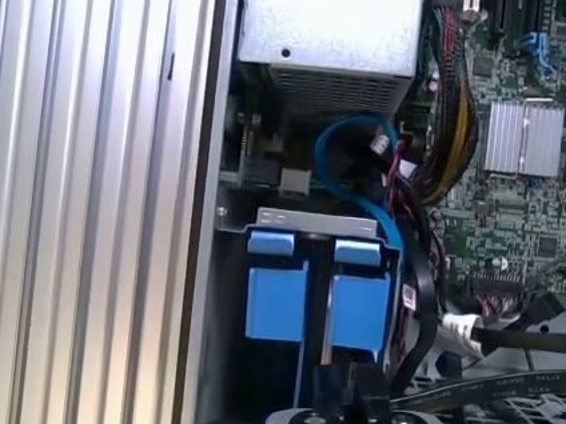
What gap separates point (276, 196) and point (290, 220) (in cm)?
5.5

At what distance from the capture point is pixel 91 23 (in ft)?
1.19

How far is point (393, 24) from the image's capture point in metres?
0.18

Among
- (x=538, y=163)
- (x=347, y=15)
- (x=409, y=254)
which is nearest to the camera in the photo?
(x=347, y=15)

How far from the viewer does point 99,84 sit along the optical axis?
362mm

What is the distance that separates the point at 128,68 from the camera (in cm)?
36.1

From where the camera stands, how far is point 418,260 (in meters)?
0.23

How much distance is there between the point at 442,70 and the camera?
247 mm

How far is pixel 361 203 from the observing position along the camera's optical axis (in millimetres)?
243

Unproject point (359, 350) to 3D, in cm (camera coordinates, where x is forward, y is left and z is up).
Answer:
(19.4, -2.9, -5.1)

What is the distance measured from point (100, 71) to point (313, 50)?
0.23 metres

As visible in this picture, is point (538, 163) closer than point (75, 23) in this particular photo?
Yes

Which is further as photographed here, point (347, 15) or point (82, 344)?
point (82, 344)

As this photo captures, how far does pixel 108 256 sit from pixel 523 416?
0.893 feet

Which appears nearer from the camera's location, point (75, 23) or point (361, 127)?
point (361, 127)

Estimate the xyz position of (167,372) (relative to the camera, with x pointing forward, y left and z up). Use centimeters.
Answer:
(35.2, 7.7, -10.7)

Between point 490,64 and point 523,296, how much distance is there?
0.14m

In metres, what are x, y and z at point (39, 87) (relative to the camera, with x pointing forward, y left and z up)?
(0.365, 0.165, 0.084)

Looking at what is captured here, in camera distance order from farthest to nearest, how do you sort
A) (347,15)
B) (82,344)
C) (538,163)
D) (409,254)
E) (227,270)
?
(82,344)
(538,163)
(409,254)
(227,270)
(347,15)

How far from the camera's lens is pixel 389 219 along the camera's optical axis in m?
0.24

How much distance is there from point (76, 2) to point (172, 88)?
0.09 meters

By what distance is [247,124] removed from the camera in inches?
8.24

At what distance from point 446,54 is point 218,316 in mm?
160
